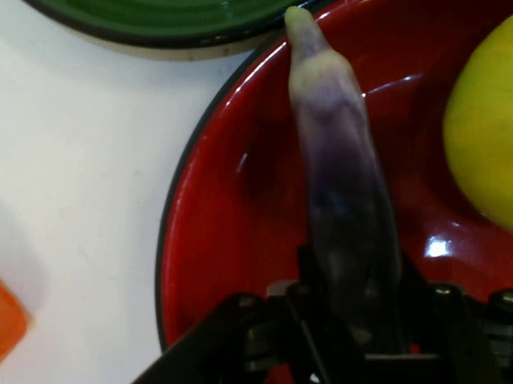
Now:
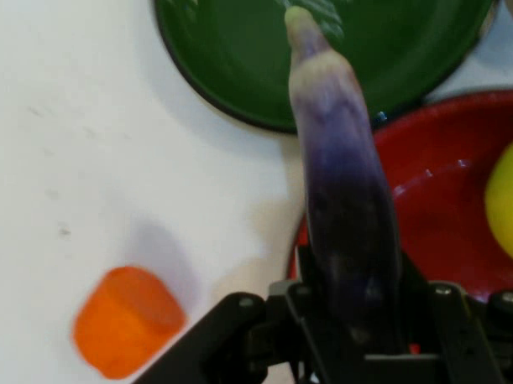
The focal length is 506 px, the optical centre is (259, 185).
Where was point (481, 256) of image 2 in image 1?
[436, 208]
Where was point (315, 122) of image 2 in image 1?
moved
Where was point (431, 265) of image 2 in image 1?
hidden
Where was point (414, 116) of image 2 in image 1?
[335, 1]
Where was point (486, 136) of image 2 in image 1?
[443, 30]
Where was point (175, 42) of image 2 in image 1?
out of view
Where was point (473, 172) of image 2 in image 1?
[423, 86]
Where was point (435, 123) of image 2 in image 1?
[367, 12]
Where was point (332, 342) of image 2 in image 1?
on the gripper
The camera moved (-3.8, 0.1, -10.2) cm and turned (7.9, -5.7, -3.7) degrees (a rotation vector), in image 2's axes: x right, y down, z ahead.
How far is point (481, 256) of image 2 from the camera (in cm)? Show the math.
Match in image 1: (436, 208)
Lens distortion: small
With the camera's turn undone = (436, 208) rotated by (-7.9, 5.7, 3.7) degrees = (494, 295)
Disparity in y = 295 - 256 = 39 px
Pixels from centre = 295 - 185 = 110 px
Depth = (focal length * move down - pixels from centre * move ahead) / disparity = (506 * 0.1 - 110 * (-10.2)) / 39 = (50.6 - (-1122)) / 39 = 1172.6 / 39 = 30.1 cm
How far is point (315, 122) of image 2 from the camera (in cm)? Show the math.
Match in image 1: it moved, so can't triangulate
Depth by eye: about 16.0 cm
